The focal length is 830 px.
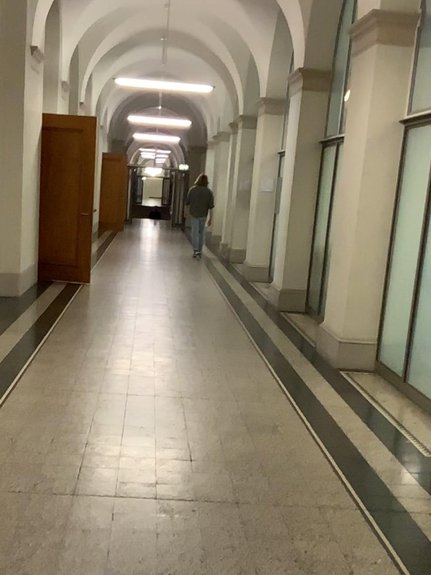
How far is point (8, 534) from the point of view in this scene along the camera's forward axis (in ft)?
11.1

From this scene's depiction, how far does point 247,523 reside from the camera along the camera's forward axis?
3725 millimetres

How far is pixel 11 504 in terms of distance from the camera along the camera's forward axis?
12.1 feet

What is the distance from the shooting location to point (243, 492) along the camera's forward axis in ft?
13.5

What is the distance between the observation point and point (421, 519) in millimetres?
3954

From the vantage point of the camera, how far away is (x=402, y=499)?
419 centimetres

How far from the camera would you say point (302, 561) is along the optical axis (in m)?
3.37
